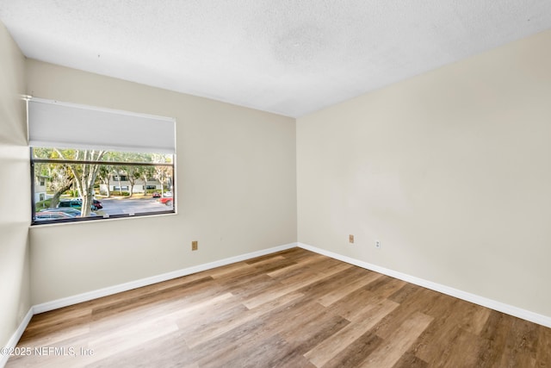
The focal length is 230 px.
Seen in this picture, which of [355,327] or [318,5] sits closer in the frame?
[318,5]

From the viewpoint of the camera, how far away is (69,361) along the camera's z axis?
5.23 feet

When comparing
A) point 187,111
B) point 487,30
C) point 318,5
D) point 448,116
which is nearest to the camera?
point 318,5

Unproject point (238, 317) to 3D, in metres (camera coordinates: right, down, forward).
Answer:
(-0.34, 1.23, 2.09)

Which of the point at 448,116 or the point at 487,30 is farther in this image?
the point at 448,116

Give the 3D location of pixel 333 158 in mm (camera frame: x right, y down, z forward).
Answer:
(929, -413, 3623)

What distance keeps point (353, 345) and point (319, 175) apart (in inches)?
100

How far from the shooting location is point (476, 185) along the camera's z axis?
2.25 m

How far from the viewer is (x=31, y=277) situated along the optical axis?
215cm

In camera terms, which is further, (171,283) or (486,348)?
(171,283)

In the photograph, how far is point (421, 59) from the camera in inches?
90.0

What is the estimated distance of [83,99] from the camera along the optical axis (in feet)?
7.85

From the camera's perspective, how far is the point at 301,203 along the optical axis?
4230mm

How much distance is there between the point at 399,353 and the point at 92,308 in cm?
278

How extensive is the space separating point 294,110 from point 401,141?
1766 mm

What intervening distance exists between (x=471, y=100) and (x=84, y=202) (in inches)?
165

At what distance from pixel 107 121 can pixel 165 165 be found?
30.4 inches

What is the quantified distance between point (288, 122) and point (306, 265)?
97.8 inches

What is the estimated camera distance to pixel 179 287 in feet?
8.85

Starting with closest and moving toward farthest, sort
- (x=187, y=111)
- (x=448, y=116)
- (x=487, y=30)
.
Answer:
1. (x=487, y=30)
2. (x=448, y=116)
3. (x=187, y=111)

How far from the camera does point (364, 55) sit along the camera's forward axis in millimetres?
2201

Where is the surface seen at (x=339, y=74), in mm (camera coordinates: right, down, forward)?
(732, -1248, 2588)

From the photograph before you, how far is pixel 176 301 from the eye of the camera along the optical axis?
2.39 meters
